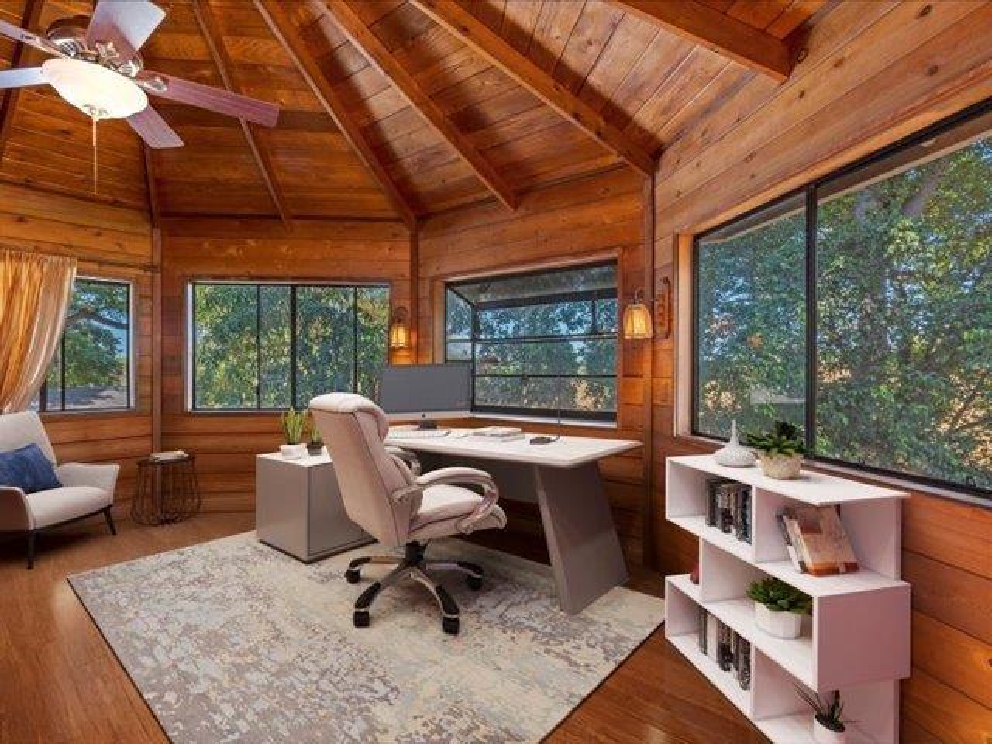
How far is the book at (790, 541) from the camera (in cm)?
176.1
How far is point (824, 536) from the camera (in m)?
1.71
